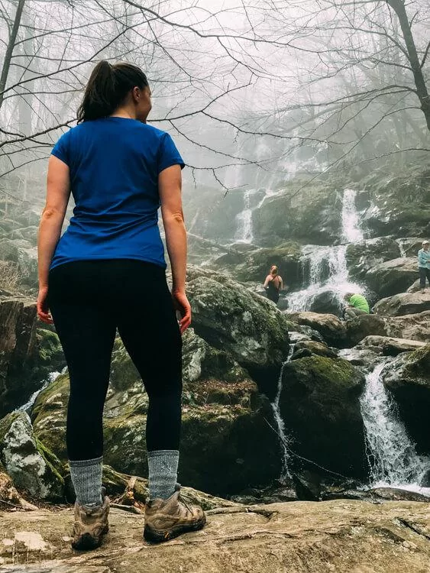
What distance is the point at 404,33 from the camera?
8391 millimetres

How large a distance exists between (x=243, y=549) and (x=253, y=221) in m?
25.0

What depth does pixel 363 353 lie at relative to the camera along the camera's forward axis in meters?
8.54

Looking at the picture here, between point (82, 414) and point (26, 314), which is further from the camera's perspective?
point (26, 314)

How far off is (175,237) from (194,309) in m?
5.87

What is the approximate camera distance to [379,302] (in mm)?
12992

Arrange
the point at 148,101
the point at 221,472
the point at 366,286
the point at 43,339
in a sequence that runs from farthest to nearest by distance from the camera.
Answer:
the point at 366,286, the point at 43,339, the point at 221,472, the point at 148,101

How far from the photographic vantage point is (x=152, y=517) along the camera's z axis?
158cm

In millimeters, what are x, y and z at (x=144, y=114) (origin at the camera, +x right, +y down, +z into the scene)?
(-348, -853, 1879)

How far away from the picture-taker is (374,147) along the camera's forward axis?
28.0 m

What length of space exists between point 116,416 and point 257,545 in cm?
484

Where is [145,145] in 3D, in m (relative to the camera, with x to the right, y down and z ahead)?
(-0.31, -0.64, 1.72)

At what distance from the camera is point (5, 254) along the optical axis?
1362cm

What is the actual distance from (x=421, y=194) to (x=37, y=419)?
1945 centimetres

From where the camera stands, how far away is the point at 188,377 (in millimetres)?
6441

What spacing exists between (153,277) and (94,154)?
2.07 ft

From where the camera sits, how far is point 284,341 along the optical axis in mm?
7957

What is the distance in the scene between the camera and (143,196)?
5.56ft

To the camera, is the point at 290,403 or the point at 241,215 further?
the point at 241,215

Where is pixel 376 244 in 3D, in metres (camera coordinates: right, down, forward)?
(7.15, -1.88, 16.84)

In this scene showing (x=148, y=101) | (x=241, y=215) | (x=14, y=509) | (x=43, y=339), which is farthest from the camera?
(x=241, y=215)

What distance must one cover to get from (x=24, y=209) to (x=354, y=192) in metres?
19.3
